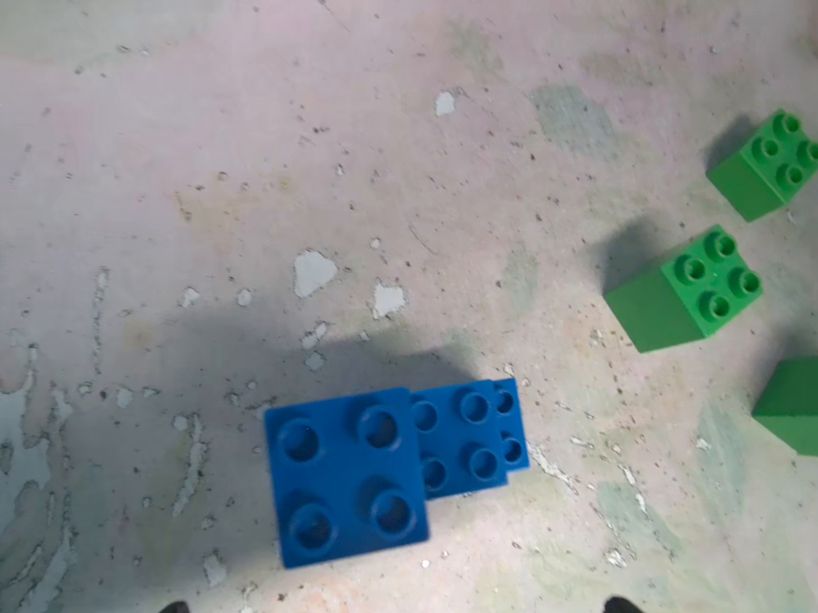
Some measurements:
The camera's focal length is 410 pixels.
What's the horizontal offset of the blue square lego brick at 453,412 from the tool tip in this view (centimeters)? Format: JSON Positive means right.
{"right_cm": 1.7}

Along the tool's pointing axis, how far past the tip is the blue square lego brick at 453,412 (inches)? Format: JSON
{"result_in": 1.8}

